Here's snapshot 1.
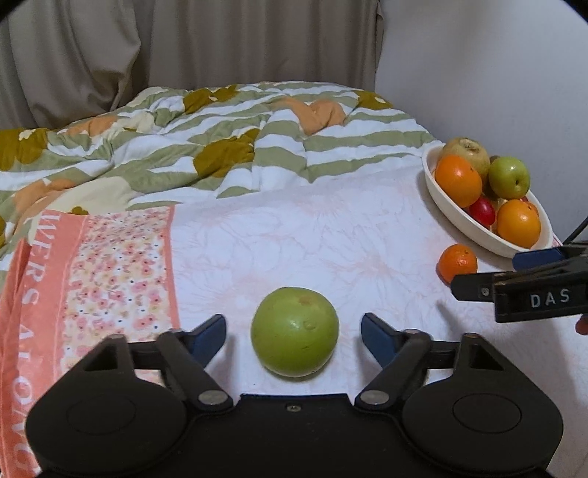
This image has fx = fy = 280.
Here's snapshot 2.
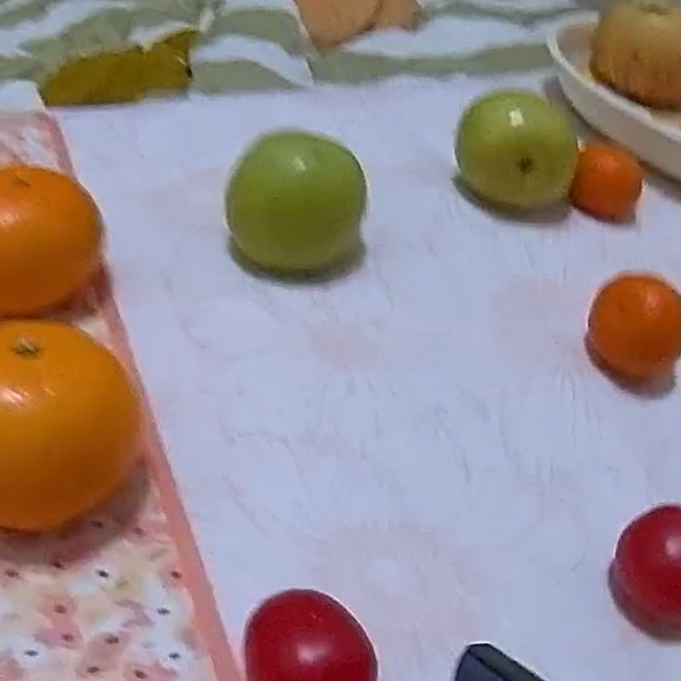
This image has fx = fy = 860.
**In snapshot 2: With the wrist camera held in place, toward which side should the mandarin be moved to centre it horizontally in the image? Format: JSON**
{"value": "right"}

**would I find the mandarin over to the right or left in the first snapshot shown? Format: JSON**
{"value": "right"}

